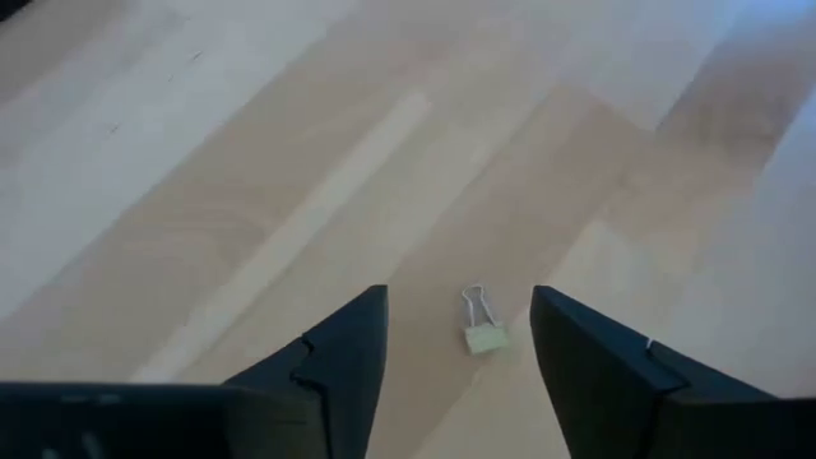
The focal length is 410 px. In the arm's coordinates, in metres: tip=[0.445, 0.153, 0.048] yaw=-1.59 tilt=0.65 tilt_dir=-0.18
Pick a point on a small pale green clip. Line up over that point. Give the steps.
Small pale green clip: at (481, 328)
Spot straight below the gripper: (423, 321)
Error right in the picture ≈ 0.022 m
Error up in the picture ≈ -0.003 m
Picture right, in the arm's axes = (cos(yaw), sin(yaw)) = (cos(-1.59), sin(-1.59)) = (-0.019, -1.000)
Picture up, in the arm's axes = (-sin(yaw), cos(yaw)) = (1.000, -0.019)
Move = error right * picture right + error up * picture up = 0.022 * (-0.019, -1.000) + (-0.003) * (1.000, -0.019) = (-0.003, -0.022) m
Goal = tip + move = (0.445, 0.153) + (-0.003, -0.022) = (0.442, 0.131) m
Distance to move = sqrt((-0.003)^2 + (-0.022)^2) = 0.022 m
Lined up before moving (within 0.02 m)? 0.022 >= 0.02, so no
